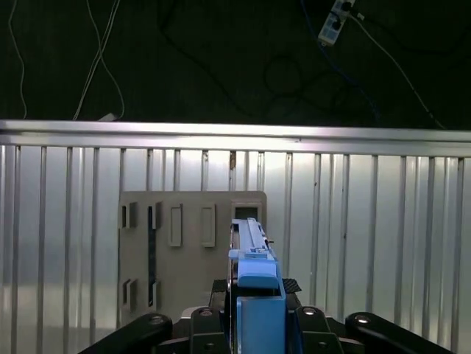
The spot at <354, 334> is 31cm above the work surface.
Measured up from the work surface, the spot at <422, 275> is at 0cm.
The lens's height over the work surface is 41cm.
